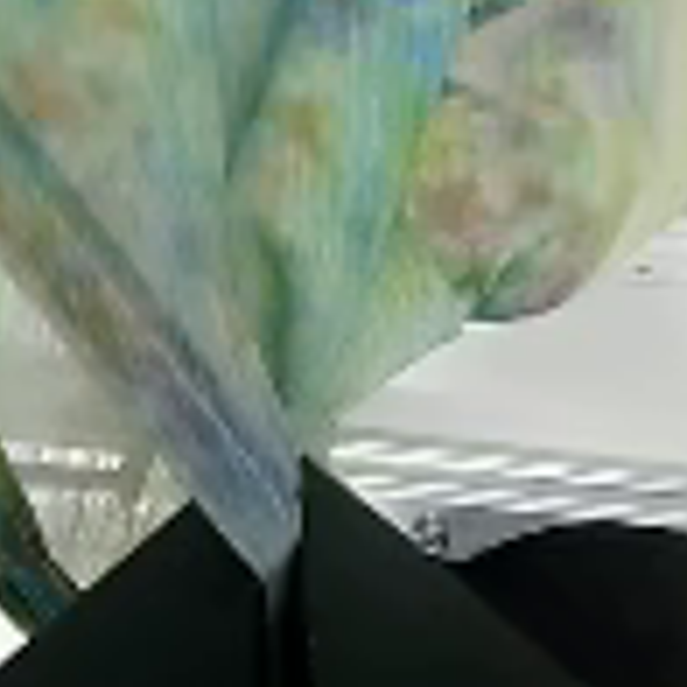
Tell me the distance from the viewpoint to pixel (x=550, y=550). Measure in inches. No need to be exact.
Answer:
about 17 inches
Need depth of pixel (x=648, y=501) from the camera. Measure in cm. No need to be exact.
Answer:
about 43 centimetres
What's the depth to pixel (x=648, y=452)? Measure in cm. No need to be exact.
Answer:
about 42 centimetres
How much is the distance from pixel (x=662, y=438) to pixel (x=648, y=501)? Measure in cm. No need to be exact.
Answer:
about 2 centimetres
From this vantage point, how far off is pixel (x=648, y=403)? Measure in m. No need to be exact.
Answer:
about 0.41 metres
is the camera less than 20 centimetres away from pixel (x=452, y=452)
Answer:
no
